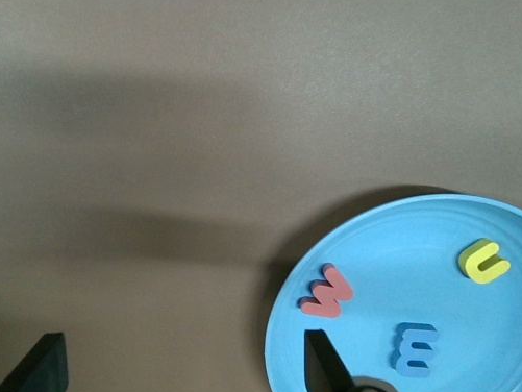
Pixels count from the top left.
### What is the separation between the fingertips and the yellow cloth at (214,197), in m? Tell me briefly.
I can't spot any yellow cloth.

